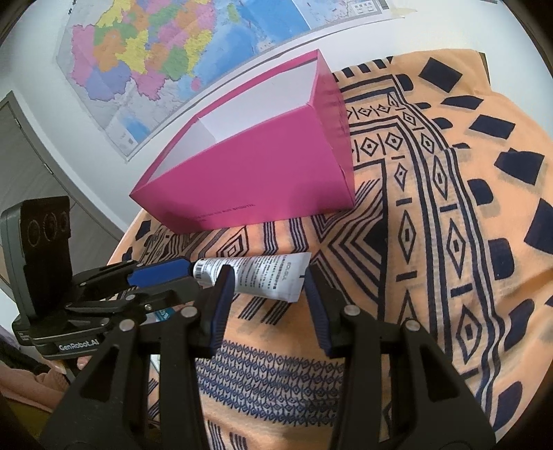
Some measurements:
<question>How far is the spot at pixel (249,306) from where the picture was taken?
A: 17.3 cm B: 25.3 cm</question>
<answer>A</answer>
<question>Estimate the distance between the camera and the pink box @ (263,177).
A: 6.6 cm B: 17.8 cm C: 29.4 cm D: 10.9 cm</question>
<answer>B</answer>
<question>How do the tube @ (273,277) and the spot at pixel (261,237) compare, which is closer to the camera?
A: the tube @ (273,277) B: the spot at pixel (261,237)</question>
<answer>A</answer>
<question>Is the spot at pixel (261,89) nearer the camera than the spot at pixel (131,116) is?
A: No B: Yes</question>
<answer>B</answer>
<question>Does the spot at pixel (242,103) lie farther from the camera than the spot at pixel (222,294)?
A: No B: Yes</question>
<answer>B</answer>
<question>Checking: how far is the spot at pixel (179,145) from my camera right now?
A: 36.6 cm B: 18.7 cm</question>
<answer>A</answer>
<question>Calculate the distance from the spot at pixel (242,103) to the tube @ (273,277).
A: 34.6 cm B: 69.1 cm C: 48.9 cm</question>
<answer>A</answer>
